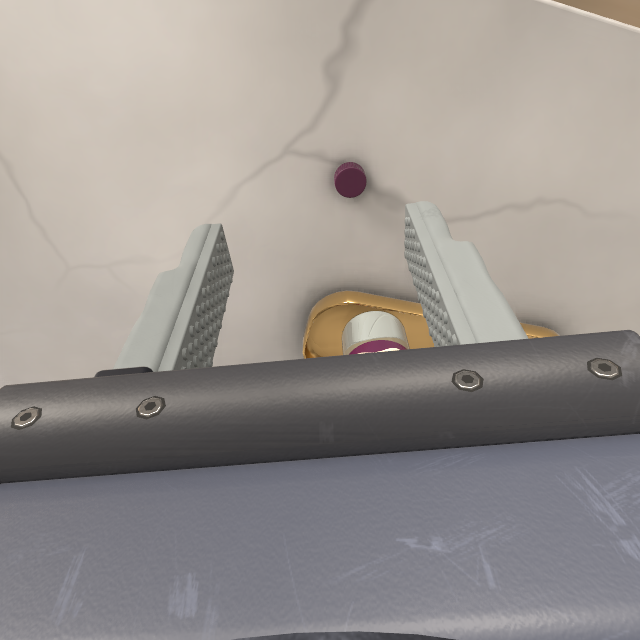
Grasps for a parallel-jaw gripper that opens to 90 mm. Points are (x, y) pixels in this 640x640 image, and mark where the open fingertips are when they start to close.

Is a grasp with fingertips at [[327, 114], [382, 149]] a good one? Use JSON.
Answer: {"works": false, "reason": "misses"}

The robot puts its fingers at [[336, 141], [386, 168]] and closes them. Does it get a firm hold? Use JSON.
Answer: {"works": false, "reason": "slips"}

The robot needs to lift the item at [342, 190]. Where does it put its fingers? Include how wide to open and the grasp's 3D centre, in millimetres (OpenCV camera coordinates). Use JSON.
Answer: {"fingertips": [[324, 183], [375, 171]], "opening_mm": 54, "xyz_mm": [31, -149, 481]}

